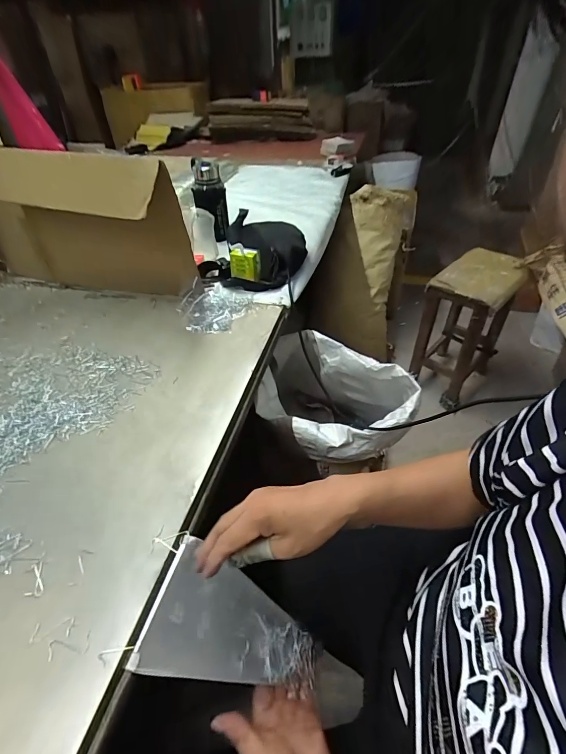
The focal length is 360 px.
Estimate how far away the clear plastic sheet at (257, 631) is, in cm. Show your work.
Opposite edges: (150, 610), (361, 704)
Actual size: about 24.7 cm
Size in pixels = sqrt((361 - 150)^2 + (704 - 610)^2) = 231 px
Distance = focal length * actual size / size in pixels = 360 * 24.7 / 231 = 38.5 cm
